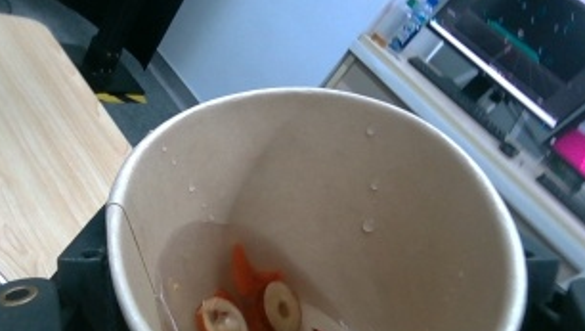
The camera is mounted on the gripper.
### what is distance of the cup at (381,203) to the camera
Answer in cm.
11.0

### please estimate depth for the spot at (62,115)
Answer in cm.
49.4

### Which is the more faraway one, the spot at (283,245) or the spot at (165,184)?
spot at (283,245)

### what's the real distance the spot at (283,245) to the spot at (360,144)
Answer in cm.
4.5

### Please tell me the depth of the spot at (266,211) as seen from the camera. Answer in cm.
12.8

